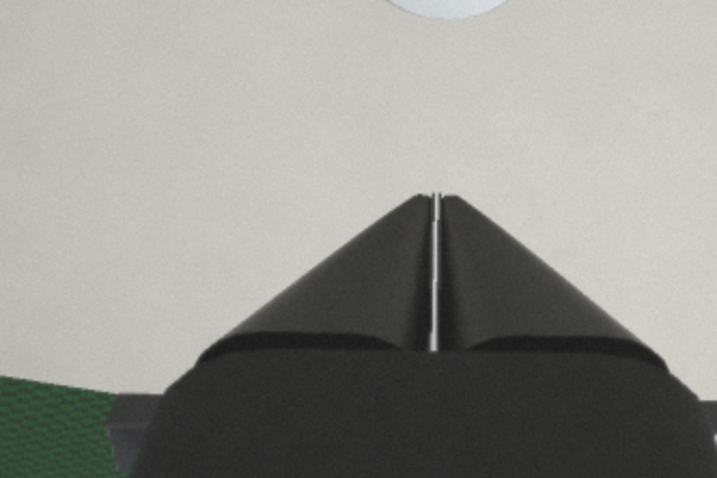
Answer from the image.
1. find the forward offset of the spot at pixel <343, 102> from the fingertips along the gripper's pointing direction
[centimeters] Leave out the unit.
35.7
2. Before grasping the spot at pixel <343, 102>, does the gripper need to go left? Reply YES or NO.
YES
